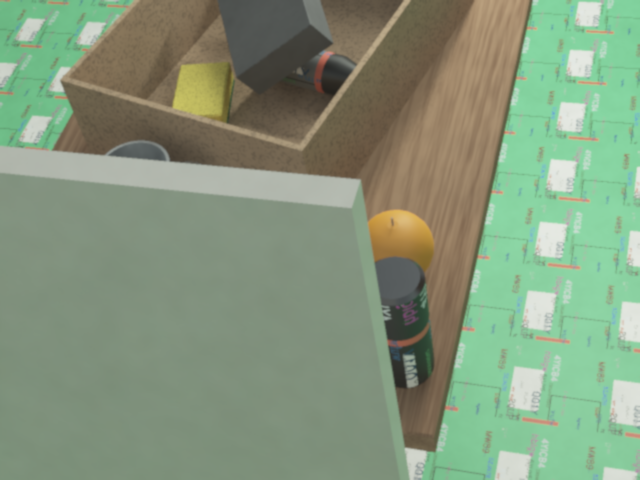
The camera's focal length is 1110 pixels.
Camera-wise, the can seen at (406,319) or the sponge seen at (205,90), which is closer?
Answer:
The can
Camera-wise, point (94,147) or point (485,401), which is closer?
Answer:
Point (94,147)
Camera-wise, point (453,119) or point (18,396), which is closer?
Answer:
Point (18,396)
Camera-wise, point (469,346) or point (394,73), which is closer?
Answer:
Point (394,73)
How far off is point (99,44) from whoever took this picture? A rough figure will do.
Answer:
Around 1.2m
